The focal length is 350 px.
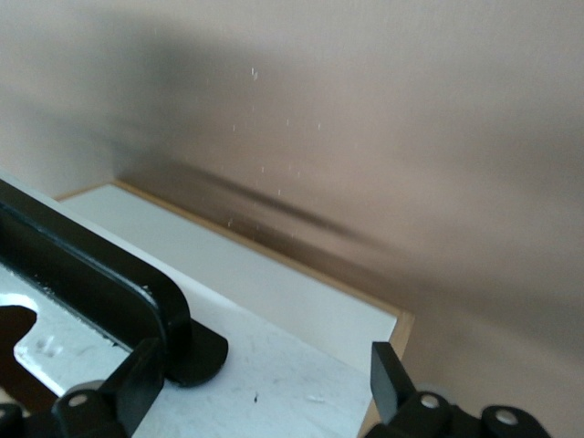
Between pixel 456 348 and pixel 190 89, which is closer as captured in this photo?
pixel 456 348

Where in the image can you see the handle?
[82, 265]

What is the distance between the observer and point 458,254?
0.24 metres

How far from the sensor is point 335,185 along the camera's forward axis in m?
0.26

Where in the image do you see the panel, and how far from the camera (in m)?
(274, 365), 0.169 m

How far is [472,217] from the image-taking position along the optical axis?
0.22m

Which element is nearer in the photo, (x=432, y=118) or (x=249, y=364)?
(x=249, y=364)

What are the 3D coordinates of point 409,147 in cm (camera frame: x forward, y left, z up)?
(22.3, -7.3, 4.6)

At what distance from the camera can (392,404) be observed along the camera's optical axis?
115mm

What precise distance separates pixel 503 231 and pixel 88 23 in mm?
372

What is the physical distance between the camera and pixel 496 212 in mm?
214

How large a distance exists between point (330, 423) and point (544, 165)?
0.17 meters

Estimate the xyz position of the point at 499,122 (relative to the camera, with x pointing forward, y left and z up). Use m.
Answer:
(0.194, -0.114, 0.054)

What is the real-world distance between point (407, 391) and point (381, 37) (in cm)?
18.7

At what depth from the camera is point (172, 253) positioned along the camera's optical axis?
29.3 centimetres

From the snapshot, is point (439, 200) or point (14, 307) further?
point (439, 200)

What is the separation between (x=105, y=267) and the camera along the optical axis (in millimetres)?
146

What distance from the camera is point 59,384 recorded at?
0.507 ft

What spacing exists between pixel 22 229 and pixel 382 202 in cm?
21.4
